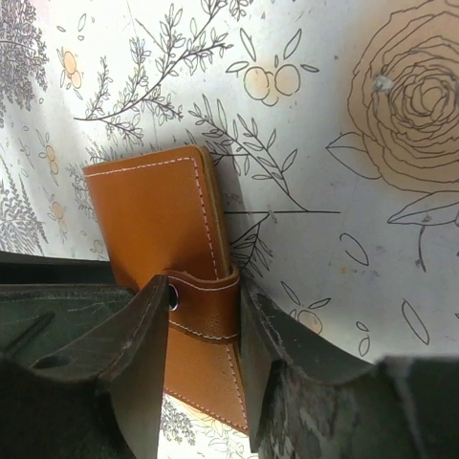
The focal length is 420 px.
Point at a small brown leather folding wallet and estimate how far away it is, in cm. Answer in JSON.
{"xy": [154, 191], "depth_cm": 15.1}
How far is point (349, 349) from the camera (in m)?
0.129
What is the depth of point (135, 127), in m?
0.167
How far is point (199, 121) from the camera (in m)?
0.140
